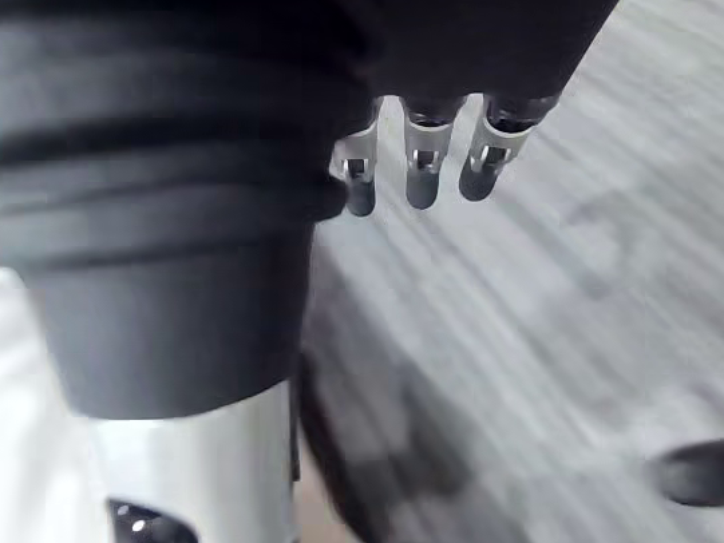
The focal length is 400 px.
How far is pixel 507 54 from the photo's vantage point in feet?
0.271

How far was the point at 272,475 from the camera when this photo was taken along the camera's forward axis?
0.065 m

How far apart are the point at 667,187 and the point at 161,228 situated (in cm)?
70.5

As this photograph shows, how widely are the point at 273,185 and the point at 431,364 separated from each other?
0.558 m

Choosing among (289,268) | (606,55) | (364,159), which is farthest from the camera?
(606,55)

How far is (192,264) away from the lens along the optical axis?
0.049m

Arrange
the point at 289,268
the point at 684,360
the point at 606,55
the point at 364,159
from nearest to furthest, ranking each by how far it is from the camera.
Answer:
the point at 289,268 < the point at 364,159 < the point at 684,360 < the point at 606,55

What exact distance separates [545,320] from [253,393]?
2.127 ft

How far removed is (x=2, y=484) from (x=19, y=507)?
1.05 inches

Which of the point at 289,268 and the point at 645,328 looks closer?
the point at 289,268

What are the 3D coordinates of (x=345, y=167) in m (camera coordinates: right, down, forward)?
(-0.006, -0.037, 0.146)

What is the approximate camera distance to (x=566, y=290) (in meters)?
0.623

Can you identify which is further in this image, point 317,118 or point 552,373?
point 552,373

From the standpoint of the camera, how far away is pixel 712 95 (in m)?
0.559

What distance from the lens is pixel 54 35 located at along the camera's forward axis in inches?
1.69

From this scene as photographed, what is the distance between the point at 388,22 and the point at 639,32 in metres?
0.831

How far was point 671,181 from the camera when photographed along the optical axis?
56.4cm

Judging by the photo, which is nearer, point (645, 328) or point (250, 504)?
point (250, 504)

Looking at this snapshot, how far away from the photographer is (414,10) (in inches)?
2.57

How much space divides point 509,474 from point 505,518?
0.053 m

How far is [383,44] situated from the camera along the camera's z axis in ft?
0.226

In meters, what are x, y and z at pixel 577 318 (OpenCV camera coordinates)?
(0.331, 0.073, 0.600)

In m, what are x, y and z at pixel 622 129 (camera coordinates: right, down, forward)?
(0.419, -0.228, 0.632)
